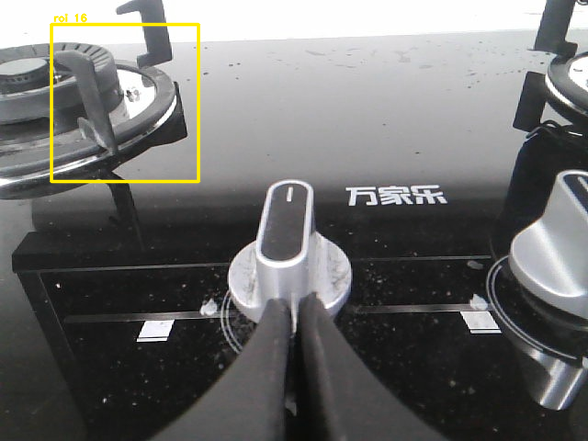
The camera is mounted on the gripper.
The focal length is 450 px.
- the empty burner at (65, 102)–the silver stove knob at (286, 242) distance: 213 millimeters
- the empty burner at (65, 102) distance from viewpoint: 281 millimeters
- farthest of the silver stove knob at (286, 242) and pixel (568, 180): Pixel (568, 180)
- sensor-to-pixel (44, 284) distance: 187 millimeters
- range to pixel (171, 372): 151 millimeters
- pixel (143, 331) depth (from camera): 165 millimeters
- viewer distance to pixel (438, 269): 184 millimeters
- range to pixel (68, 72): 314 millimeters
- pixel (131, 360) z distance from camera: 155 millimeters
